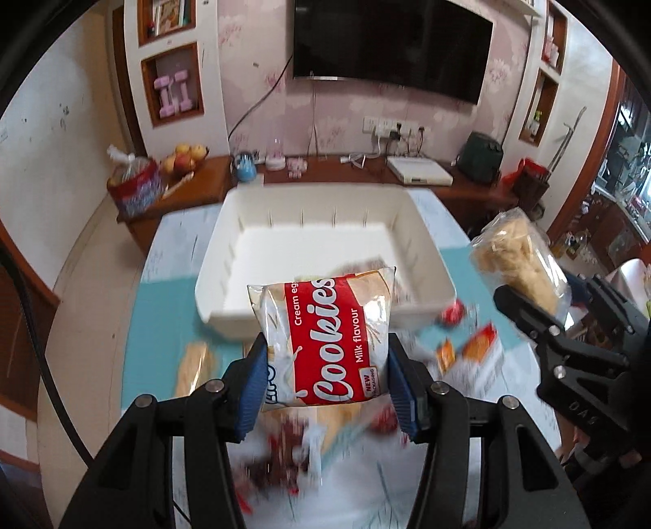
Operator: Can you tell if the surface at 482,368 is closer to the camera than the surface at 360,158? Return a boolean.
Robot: True
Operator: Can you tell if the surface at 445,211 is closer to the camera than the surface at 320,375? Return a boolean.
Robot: False
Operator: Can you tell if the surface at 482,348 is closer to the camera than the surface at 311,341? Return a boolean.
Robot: False
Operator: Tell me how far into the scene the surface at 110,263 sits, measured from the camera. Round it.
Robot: 48 inches
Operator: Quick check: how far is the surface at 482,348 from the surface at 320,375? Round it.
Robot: 10 inches
